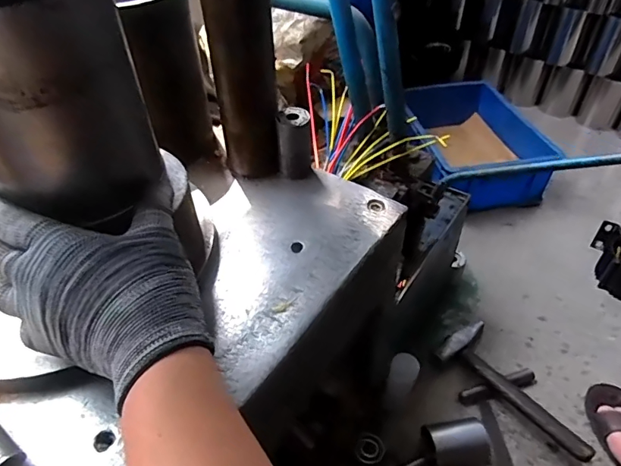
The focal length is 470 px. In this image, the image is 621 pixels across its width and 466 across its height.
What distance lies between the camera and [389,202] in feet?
1.659

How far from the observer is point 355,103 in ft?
2.108

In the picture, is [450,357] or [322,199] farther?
[450,357]

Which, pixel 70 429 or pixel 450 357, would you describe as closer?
pixel 70 429

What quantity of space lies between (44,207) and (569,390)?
2.828 feet

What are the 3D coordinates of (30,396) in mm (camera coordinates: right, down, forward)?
(-212, 124, 359)

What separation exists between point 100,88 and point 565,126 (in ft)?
4.900

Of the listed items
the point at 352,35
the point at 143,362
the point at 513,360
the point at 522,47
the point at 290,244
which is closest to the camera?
the point at 143,362

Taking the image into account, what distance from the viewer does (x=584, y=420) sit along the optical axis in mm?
778

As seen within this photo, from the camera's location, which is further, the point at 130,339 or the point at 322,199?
the point at 322,199

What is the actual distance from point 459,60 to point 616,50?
45.0cm

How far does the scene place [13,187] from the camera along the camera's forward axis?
0.312 meters

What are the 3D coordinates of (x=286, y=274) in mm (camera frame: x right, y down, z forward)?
(-22, 39, 438)

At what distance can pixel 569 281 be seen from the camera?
3.280 feet

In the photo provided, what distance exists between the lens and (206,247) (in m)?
0.436

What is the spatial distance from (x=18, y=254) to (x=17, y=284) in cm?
2.0

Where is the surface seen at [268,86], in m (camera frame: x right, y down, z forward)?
(-0.044, -0.152, 0.484)

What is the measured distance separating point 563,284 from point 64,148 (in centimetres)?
99.3

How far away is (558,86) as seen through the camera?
1473 millimetres

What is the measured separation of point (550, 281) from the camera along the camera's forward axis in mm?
996

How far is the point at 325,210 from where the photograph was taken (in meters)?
0.499

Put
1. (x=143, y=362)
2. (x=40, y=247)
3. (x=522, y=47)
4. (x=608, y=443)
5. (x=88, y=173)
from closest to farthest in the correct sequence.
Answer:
(x=143, y=362)
(x=40, y=247)
(x=88, y=173)
(x=608, y=443)
(x=522, y=47)

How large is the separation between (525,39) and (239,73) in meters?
1.310
